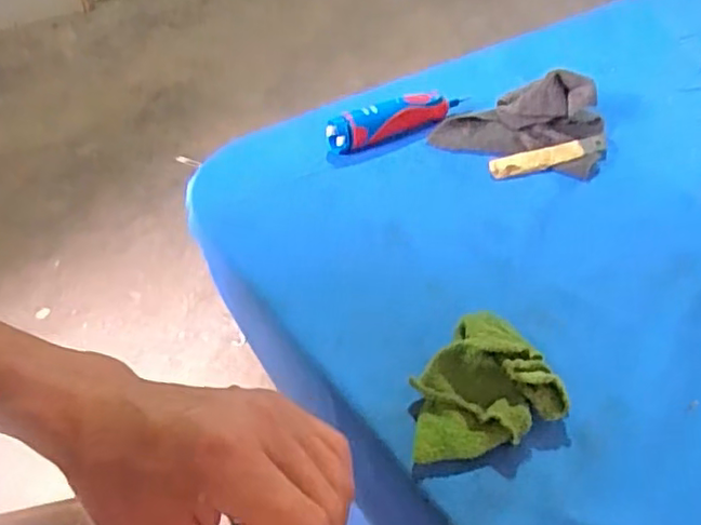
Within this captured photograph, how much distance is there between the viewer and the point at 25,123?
182.1 cm

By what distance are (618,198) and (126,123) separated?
147.6cm

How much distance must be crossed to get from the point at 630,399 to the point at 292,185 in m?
0.328

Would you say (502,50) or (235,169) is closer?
(235,169)

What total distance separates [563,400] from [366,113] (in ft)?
1.067

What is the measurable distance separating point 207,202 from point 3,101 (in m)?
1.659

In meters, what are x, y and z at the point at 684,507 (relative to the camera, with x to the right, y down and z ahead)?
(0.191, 0.140, 0.385)

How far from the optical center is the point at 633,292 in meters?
0.497

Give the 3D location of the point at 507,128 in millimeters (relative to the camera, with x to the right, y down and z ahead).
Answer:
(151, -129, 646)

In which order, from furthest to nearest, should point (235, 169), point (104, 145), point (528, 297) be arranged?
point (104, 145) > point (235, 169) > point (528, 297)

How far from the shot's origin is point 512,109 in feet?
2.131

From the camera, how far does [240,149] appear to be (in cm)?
62.5

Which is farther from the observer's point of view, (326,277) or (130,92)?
(130,92)

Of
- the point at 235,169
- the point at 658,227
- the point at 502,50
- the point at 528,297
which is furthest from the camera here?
the point at 502,50

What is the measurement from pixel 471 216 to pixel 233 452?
35.7 cm

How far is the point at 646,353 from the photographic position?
46.0 centimetres

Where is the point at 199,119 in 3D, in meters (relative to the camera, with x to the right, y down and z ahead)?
(-0.452, -0.429, 2.011)

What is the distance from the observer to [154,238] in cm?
142.7

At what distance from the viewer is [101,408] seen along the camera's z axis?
0.288 m

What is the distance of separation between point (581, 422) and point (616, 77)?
45.4 centimetres

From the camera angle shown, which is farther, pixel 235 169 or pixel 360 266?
pixel 235 169

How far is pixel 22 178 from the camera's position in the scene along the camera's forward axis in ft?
5.365

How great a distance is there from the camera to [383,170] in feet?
1.991
